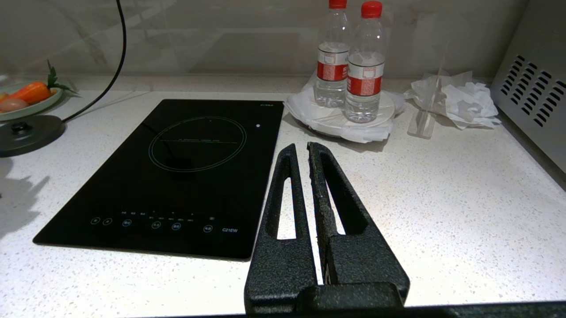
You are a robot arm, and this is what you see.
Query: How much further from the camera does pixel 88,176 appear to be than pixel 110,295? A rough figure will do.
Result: 17 cm
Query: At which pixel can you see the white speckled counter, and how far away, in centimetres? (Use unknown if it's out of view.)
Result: 442,198, 44 cm
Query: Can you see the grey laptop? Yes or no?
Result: no
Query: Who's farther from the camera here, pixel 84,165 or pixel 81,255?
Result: pixel 84,165
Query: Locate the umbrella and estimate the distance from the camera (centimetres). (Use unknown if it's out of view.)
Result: unknown
